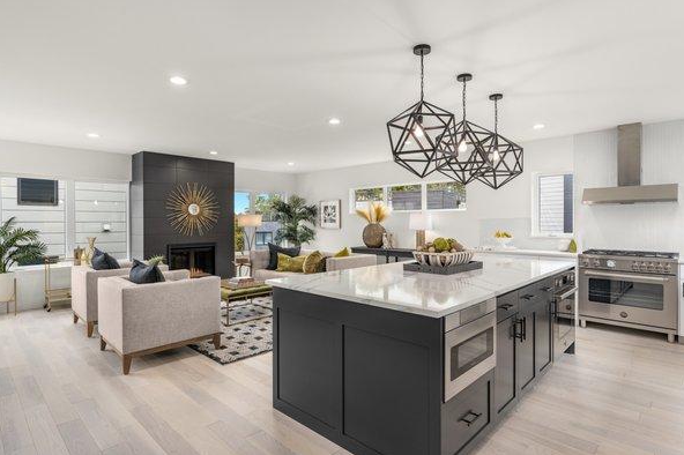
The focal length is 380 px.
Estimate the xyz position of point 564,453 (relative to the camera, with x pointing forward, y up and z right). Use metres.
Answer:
(2.14, -1.27, 1.25)

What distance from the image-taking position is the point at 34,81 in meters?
3.32

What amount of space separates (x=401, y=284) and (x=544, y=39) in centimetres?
191

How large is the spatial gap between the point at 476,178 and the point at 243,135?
332cm

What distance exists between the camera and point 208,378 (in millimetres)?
3152

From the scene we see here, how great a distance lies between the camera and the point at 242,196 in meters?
8.59

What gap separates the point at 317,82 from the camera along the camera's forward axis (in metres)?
3.36

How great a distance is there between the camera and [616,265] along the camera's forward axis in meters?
4.42

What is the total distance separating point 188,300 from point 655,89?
4.75 meters

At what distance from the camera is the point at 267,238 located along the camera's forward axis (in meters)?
9.01

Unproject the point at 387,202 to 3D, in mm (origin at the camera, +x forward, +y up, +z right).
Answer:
(7661, 500, 918)

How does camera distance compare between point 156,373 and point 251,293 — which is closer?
point 156,373

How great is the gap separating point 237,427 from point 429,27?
2.80 metres

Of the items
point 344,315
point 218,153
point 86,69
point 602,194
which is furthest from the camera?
point 218,153

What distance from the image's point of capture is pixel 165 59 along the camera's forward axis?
289cm

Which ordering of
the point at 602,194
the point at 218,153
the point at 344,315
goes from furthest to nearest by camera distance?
the point at 218,153
the point at 602,194
the point at 344,315

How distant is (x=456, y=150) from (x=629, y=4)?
1233 millimetres

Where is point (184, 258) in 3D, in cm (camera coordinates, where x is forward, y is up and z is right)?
(707, -57, -292)

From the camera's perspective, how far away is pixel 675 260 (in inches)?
160

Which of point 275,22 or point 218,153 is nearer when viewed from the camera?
point 275,22

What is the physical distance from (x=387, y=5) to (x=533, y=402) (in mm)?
2814

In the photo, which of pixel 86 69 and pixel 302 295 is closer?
pixel 302 295

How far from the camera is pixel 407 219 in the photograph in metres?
7.41
